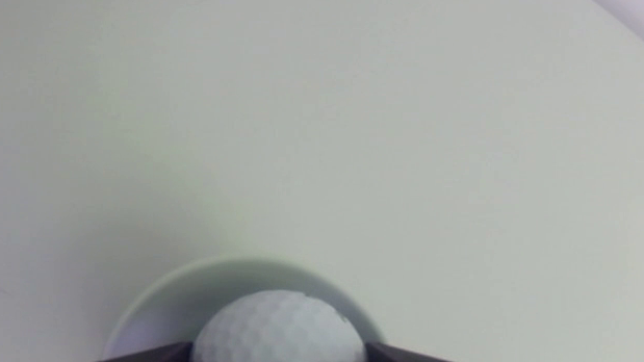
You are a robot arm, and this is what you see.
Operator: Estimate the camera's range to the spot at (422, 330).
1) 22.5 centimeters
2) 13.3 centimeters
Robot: 1)
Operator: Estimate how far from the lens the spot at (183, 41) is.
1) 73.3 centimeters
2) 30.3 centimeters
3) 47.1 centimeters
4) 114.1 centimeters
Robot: 2)
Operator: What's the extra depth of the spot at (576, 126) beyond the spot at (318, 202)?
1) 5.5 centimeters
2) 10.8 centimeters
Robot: 1)
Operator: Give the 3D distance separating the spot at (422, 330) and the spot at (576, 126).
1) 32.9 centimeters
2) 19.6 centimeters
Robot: 2)
